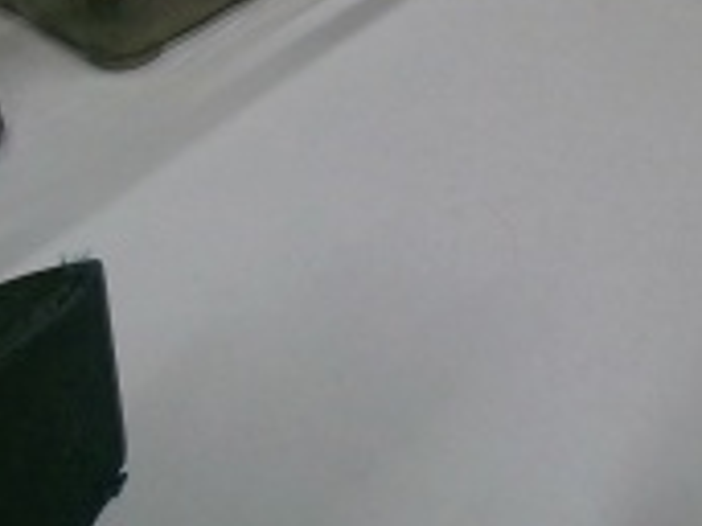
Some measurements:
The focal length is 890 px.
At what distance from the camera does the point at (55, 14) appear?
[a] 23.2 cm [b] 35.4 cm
[a]
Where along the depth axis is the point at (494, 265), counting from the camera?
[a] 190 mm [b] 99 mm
[a]
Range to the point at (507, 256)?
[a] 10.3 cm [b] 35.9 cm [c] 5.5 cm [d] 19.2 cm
[d]
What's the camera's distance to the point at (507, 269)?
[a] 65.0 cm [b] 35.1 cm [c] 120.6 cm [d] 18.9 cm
[d]
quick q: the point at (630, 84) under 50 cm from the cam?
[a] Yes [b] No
[a]
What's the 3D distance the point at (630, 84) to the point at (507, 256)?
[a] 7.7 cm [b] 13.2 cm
[a]
